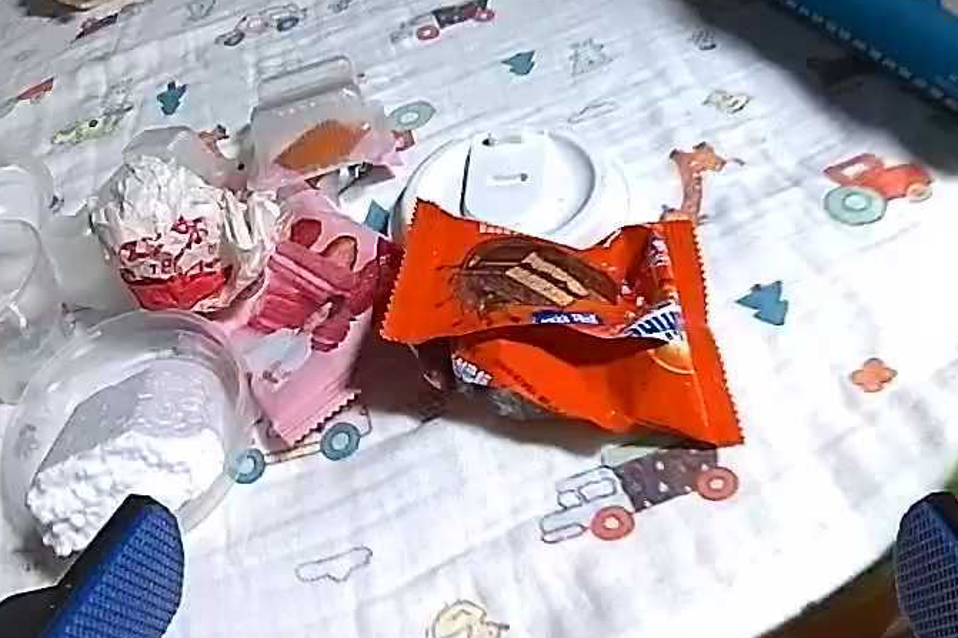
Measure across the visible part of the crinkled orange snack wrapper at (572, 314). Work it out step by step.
True span ≈ 9.6 cm
Edges: (393, 291), (711, 333)
Span in pixels = sqrt((711 - 393)^2 + (333 - 291)^2) = 321 px
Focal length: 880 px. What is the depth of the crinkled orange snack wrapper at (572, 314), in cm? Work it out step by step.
Distance from the camera = focal length * true span / span in pixels = 880 * 9.6 / 321 = 26.3 cm
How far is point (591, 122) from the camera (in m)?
0.361
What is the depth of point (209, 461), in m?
0.231
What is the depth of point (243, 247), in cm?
27.9
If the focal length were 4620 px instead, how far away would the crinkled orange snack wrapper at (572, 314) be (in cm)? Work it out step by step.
Distance from the camera = focal length * true span / span in pixels = 4620 * 9.6 / 321 = 138.2 cm
